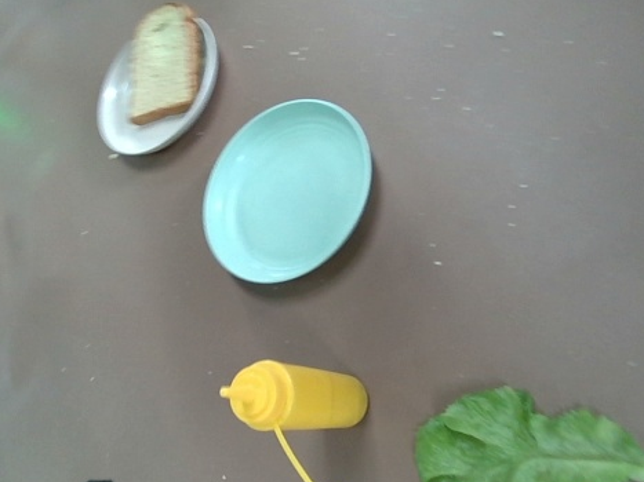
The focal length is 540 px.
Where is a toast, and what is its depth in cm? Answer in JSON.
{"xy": [166, 46], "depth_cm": 67.9}
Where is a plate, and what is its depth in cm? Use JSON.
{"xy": [288, 183], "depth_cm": 56.8}
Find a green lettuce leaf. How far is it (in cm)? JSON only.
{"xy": [504, 452], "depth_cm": 40.3}
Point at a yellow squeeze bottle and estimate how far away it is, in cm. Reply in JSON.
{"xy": [273, 395], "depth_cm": 35.2}
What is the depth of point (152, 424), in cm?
59.7
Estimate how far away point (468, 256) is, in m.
0.459
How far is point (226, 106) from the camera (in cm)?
64.7
